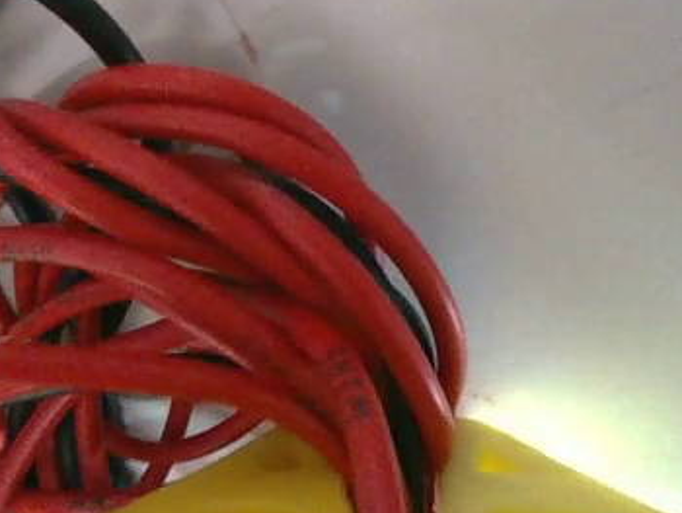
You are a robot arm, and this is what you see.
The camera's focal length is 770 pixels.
Q: Determine whether the spot at <573, 426> or the spot at <369, 412> is closer to the camera.
A: The spot at <369, 412>.
Q: Can you tell how far the spot at <47, 116> is from the camera? (Unit: mm)
A: 69 mm.
Q: What's the spatial distance between the spot at <369, 412> and the spot at <519, 465>? (Unit: mm)
A: 25 mm.
Q: How far away from the viewer does the spot at <320, 414> sit? (Unit: mm)
A: 71 mm.
